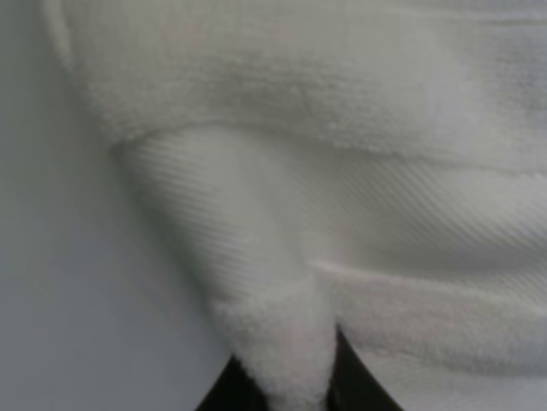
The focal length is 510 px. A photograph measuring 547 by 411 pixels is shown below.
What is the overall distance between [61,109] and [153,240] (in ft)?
0.111

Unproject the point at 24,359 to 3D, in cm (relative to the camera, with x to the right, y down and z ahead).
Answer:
(-6.1, 3.7, 12.7)

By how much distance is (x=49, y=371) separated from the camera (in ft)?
0.419

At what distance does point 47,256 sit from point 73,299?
1.2 cm

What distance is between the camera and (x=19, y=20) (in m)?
0.105

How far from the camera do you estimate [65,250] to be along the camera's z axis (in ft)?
0.389

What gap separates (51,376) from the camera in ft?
0.420

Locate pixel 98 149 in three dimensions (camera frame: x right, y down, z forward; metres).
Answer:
(-0.038, -0.012, 0.112)

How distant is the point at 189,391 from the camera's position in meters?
0.127

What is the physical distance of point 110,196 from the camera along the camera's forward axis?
0.115 metres

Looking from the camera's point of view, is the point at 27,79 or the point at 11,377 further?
the point at 11,377

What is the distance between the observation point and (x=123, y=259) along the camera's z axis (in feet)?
0.389

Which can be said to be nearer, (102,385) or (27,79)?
(27,79)

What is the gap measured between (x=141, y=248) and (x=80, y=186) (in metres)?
0.019

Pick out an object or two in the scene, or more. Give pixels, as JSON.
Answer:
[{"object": "towel", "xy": [342, 111]}]

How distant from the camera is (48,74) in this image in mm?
108
